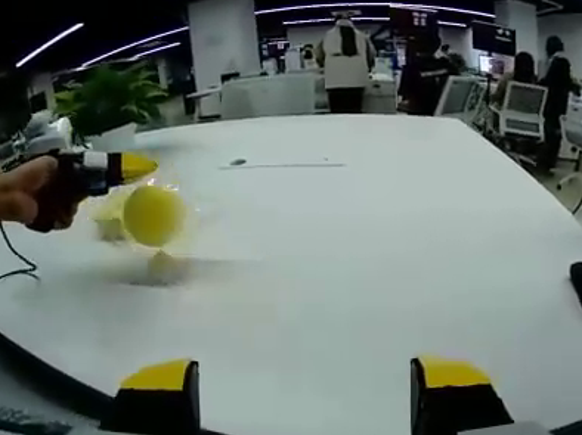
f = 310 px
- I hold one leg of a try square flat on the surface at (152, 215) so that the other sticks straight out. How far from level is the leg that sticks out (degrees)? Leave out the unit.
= 19
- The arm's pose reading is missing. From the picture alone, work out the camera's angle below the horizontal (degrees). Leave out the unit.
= 29
